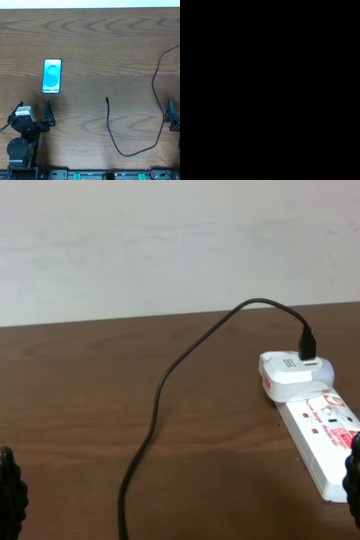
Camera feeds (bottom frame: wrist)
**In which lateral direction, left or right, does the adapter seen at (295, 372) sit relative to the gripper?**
right

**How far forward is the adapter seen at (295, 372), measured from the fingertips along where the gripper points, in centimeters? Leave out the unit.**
22

